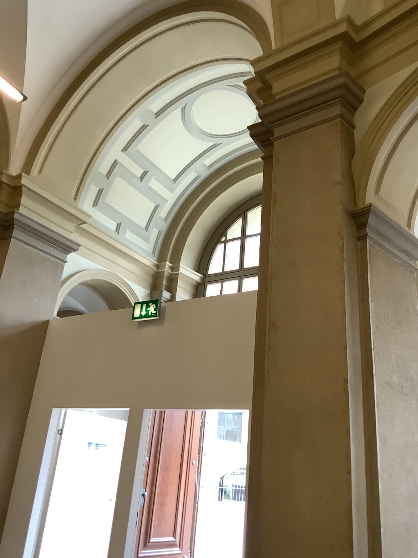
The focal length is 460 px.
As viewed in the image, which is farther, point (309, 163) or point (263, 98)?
point (263, 98)

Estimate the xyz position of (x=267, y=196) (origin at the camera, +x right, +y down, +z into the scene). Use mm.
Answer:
(439, -616, 3516)

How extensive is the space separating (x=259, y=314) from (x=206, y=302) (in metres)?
1.59

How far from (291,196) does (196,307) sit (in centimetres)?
183

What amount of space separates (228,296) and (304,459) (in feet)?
7.13

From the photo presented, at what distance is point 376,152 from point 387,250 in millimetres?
710

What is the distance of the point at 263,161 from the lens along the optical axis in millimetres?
3666

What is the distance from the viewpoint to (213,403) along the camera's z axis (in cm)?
426

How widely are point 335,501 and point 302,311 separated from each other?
1.11 m

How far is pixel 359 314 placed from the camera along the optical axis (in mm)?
2873

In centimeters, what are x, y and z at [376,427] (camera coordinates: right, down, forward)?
(100, 90, 278)

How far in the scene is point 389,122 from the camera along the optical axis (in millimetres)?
3281

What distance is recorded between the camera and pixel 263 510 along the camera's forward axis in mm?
2736

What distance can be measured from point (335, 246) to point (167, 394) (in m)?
2.40

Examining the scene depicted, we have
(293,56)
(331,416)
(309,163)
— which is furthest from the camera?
(293,56)

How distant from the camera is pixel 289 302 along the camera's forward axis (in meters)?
3.09

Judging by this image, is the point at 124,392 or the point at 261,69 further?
the point at 124,392

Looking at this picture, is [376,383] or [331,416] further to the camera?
[376,383]

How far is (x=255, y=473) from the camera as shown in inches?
114

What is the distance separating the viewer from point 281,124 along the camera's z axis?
12.0 feet

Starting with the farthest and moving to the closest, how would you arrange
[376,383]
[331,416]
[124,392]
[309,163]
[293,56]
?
1. [124,392]
2. [293,56]
3. [309,163]
4. [376,383]
5. [331,416]

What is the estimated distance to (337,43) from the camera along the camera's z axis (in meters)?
3.64

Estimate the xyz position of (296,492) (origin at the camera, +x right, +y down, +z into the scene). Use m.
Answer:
(0.48, 1.21, 2.60)
